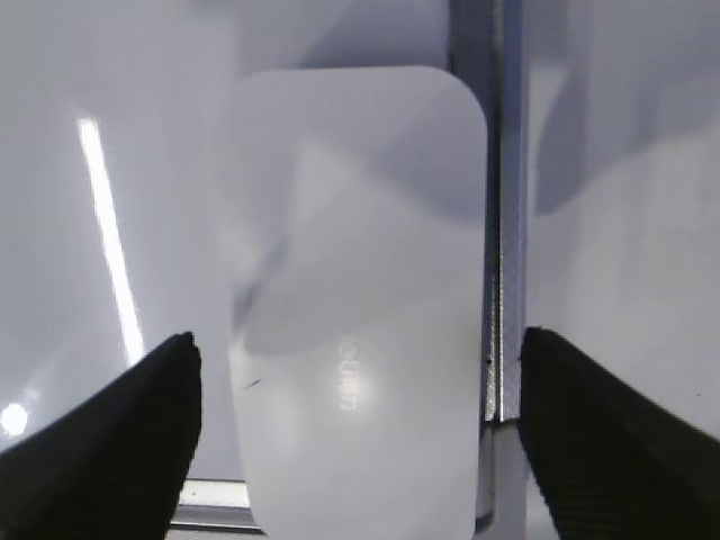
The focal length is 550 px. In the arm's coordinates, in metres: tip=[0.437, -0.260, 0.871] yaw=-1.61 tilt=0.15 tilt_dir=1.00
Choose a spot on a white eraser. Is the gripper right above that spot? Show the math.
White eraser: at (360, 305)
Where the gripper would land: (372, 292)
Error right in the image ≈ -0.003 m
Error up in the image ≈ -0.004 m
Image right, in the arm's axes = (cos(yaw), sin(yaw)) = (cos(-1.61), sin(-1.61)) = (-0.039, -0.999)
Image up, in the arm's axes = (-sin(yaw), cos(yaw)) = (0.999, -0.039)
Move = error right × image right + error up × image up = -0.003 × (-0.039, -0.999) + (-0.004) × (0.999, -0.039) = (-0.004, 0.003) m
New position = tip + move = (0.437, -0.260) + (-0.004, 0.003) = (0.433, -0.257) m
Distance to move = √((-0.004)² + 0.003²) = 0.005 m
Lined up (within 0.02 m)? 0.005 < 0.02, so yes
